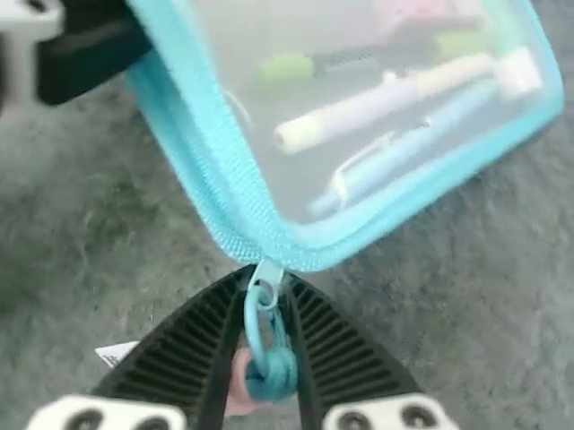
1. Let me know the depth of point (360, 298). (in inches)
Around 8.8 in.
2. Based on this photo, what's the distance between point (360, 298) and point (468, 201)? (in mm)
Around 87 mm.
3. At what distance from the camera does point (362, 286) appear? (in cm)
Around 22.3 cm.
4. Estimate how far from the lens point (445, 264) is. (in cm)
Around 23.4 cm.
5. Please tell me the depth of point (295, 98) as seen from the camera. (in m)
Around 0.185 m.
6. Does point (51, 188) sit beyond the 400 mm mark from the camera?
No.
